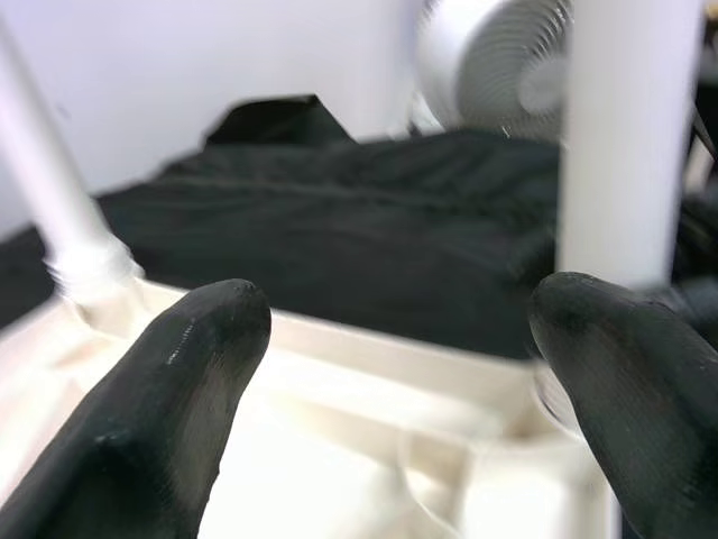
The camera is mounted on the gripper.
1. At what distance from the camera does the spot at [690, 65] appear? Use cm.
14.9 cm or so.
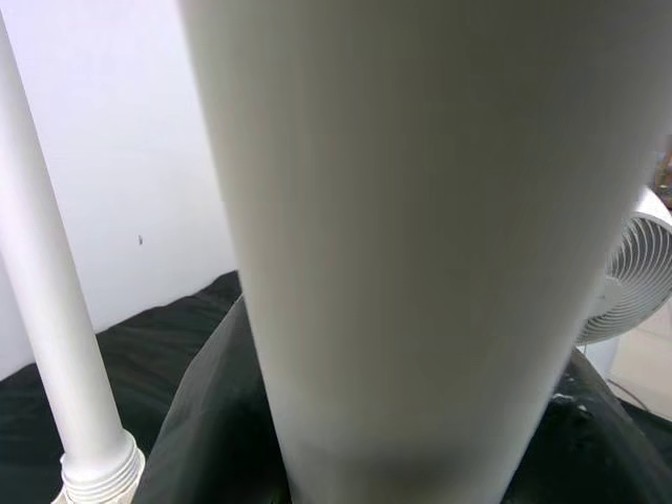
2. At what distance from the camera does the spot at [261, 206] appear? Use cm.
5.6 cm or so.
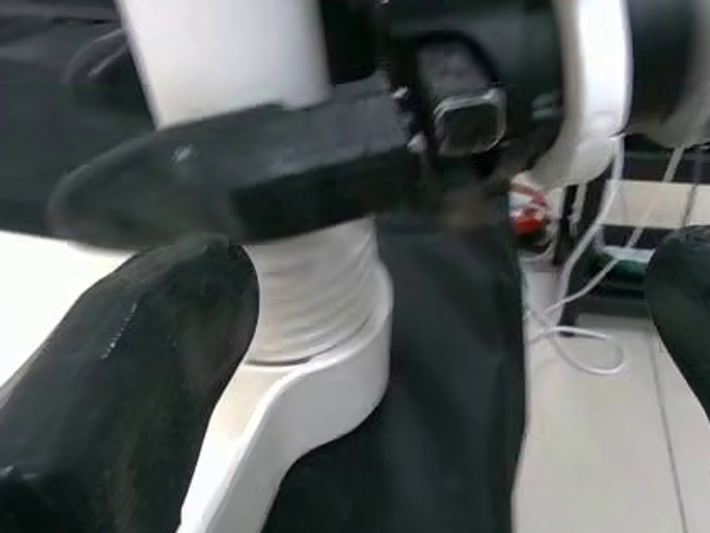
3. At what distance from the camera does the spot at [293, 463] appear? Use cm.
22.1 cm or so.
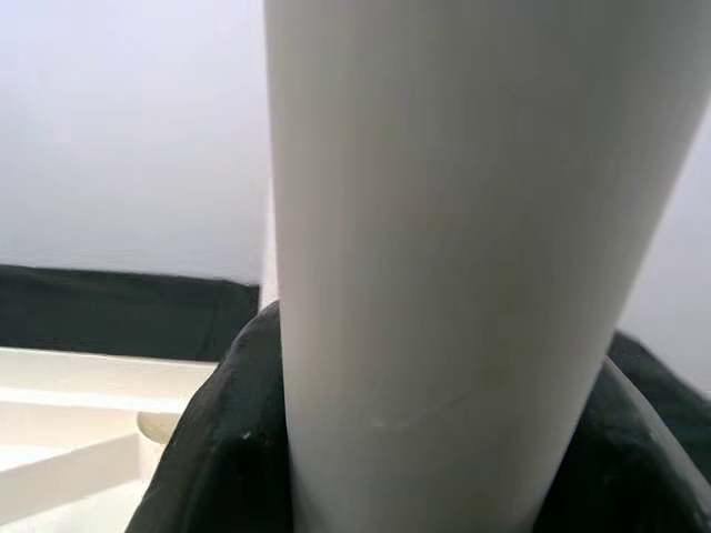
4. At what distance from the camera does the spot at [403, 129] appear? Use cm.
4.6 cm or so.
